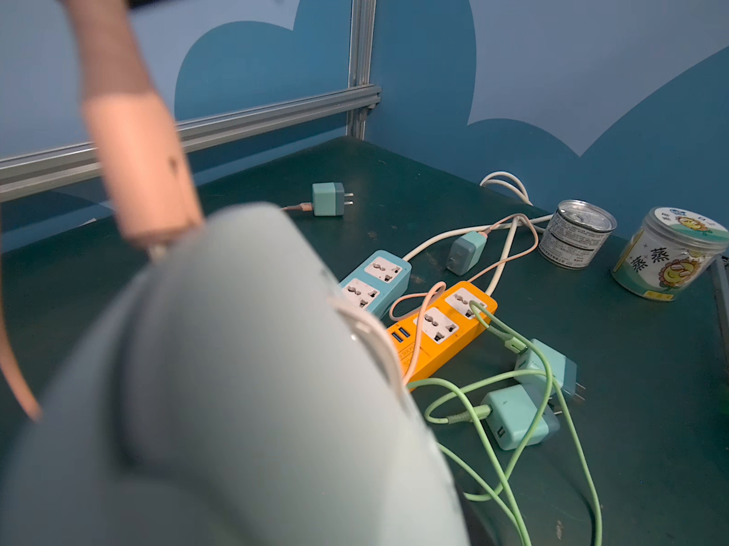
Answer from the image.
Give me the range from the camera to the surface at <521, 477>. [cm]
22.4 cm

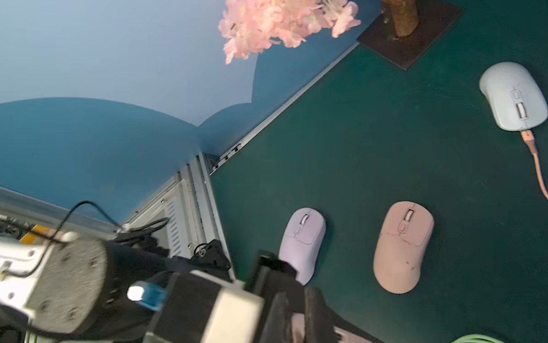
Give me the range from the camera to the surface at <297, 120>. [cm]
62.5 cm

